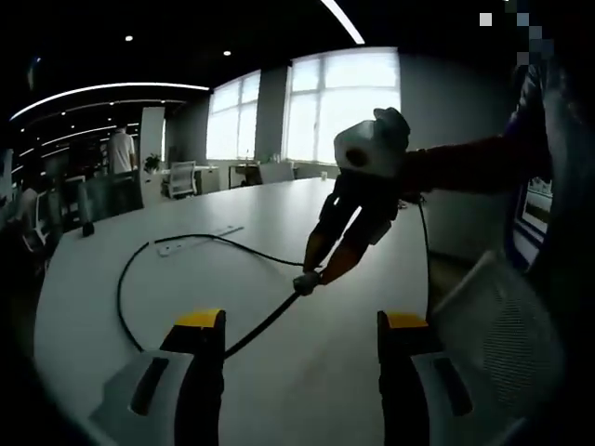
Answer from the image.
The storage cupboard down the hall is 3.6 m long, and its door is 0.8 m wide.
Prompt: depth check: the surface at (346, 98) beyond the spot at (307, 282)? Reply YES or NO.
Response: YES.

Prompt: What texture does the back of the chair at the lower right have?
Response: Mesh

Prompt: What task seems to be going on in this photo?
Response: Someone seems to be handling a dark cable on a table with grippers.

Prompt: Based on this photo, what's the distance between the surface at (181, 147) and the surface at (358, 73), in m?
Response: 5.86 m.

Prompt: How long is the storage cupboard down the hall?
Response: The storage cupboard is 3.6 m long.

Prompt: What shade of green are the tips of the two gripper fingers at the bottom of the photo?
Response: Yellow

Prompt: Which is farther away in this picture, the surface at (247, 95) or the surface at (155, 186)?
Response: The surface at (247, 95).

